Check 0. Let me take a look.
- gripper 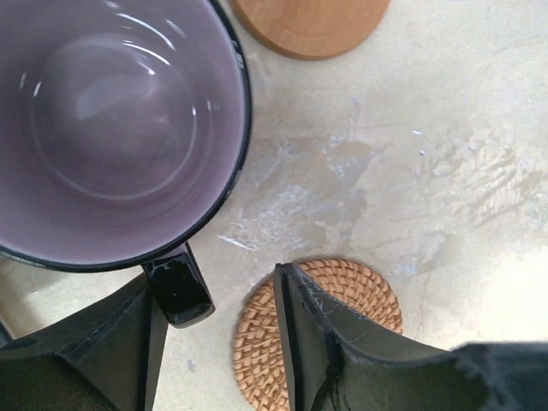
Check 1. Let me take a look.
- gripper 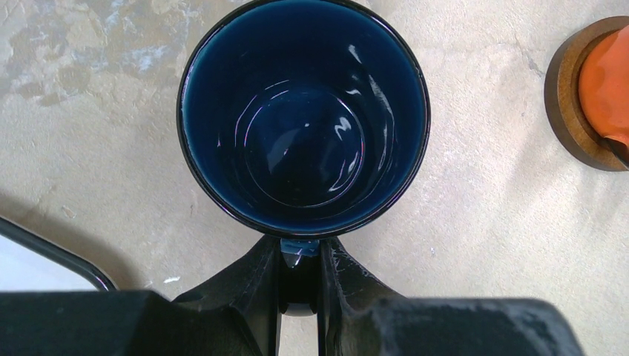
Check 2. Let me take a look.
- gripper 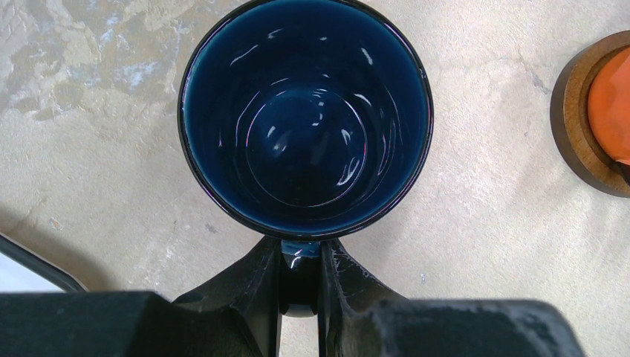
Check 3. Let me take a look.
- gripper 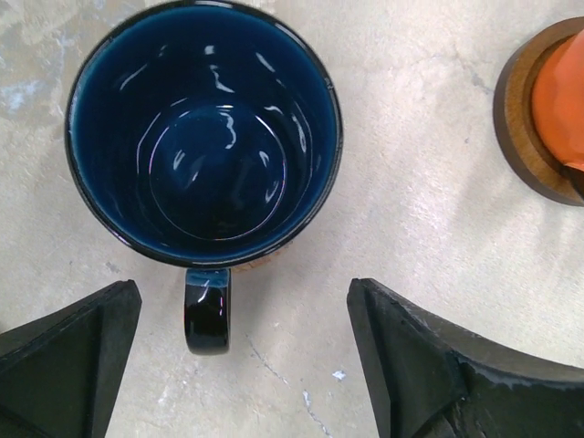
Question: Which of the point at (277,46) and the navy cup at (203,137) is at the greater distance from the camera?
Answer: the navy cup at (203,137)

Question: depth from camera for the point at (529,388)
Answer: around 5.3 cm

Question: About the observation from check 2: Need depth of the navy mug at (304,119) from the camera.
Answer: around 16.1 cm

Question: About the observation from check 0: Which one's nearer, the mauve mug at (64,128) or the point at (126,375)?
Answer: the point at (126,375)

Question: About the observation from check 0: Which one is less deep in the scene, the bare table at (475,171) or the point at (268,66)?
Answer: the point at (268,66)

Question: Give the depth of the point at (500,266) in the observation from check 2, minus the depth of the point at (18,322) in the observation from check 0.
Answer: 3.4 cm

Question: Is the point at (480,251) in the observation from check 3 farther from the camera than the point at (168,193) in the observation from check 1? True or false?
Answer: true

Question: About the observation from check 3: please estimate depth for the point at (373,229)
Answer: around 22.5 cm

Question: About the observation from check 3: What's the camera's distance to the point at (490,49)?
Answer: around 24.2 cm

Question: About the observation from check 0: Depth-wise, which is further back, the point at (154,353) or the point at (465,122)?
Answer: the point at (465,122)

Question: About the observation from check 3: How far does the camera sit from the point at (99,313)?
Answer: around 10.9 cm

